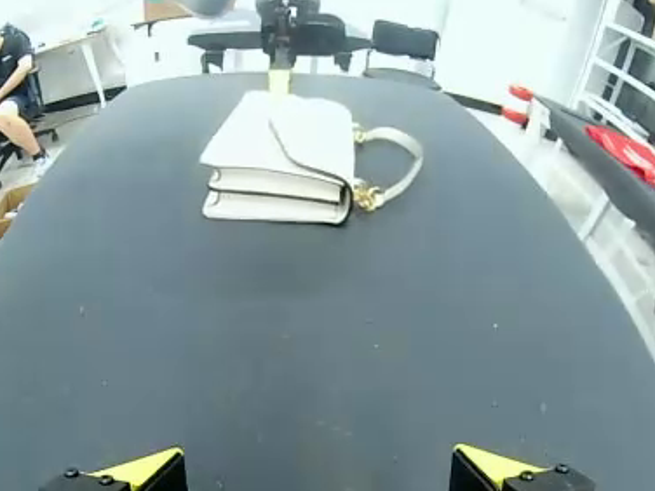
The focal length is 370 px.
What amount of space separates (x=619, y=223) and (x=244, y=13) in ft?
9.741

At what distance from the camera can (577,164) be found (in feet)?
9.555

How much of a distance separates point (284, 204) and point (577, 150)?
106.3 cm

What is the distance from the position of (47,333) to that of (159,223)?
14.2 centimetres

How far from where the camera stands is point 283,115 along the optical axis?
37.3 cm

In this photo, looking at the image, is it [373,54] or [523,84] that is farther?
[523,84]

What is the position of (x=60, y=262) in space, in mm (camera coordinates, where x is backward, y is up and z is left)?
(-269, -3, 239)

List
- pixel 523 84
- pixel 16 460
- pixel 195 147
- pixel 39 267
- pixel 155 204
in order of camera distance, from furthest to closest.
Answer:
pixel 523 84 → pixel 195 147 → pixel 155 204 → pixel 39 267 → pixel 16 460

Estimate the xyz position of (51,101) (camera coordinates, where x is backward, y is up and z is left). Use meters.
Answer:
(-2.497, 1.473, 2.449)

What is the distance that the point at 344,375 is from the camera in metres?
0.223

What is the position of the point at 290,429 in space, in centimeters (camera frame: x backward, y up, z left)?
(-19.1, -10.4, 2.1)

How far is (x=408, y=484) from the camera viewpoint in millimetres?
172

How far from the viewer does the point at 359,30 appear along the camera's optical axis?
147.7 centimetres

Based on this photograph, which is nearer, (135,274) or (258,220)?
(135,274)

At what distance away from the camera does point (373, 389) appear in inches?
8.58

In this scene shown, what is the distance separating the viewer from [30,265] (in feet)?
0.859

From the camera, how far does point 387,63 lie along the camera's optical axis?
1.788 metres

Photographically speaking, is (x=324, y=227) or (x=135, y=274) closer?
(x=135, y=274)

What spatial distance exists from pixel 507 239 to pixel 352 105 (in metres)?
0.361

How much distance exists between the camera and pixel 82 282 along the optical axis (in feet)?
0.832

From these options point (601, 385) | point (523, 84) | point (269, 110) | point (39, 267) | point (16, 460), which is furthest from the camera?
point (523, 84)

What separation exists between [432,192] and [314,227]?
0.159 meters

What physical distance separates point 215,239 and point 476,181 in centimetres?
33.4
